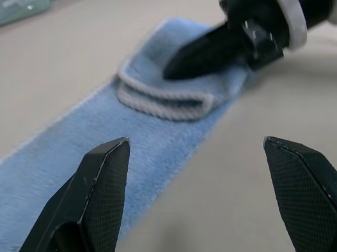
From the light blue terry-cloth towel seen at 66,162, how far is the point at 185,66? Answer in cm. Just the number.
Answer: 13.0
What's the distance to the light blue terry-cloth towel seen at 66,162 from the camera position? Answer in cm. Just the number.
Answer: 18.3
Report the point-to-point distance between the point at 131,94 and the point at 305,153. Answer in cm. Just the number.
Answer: 17.6
